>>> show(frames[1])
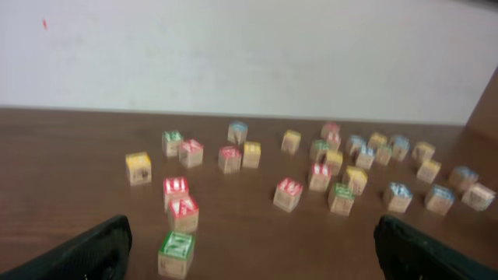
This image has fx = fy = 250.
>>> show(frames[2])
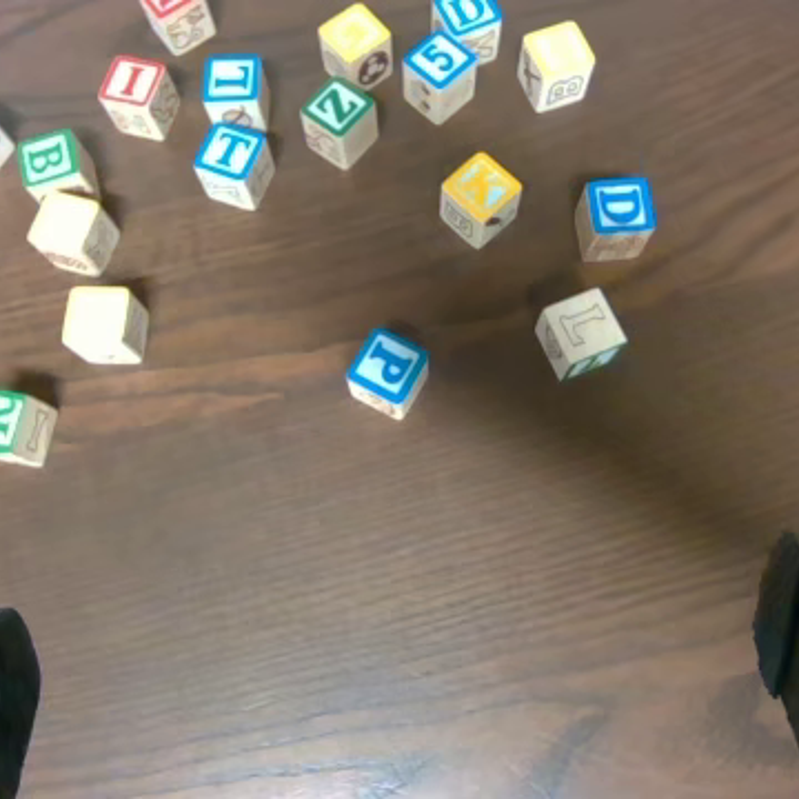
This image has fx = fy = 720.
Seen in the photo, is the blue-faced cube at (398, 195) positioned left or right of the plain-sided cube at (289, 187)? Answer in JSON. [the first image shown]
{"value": "right"}
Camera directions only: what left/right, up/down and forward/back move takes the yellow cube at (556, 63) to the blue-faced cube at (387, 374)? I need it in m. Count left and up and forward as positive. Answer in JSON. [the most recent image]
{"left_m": 0.091, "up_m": -0.168, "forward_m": -0.048}
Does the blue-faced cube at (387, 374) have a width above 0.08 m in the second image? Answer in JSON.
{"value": false}
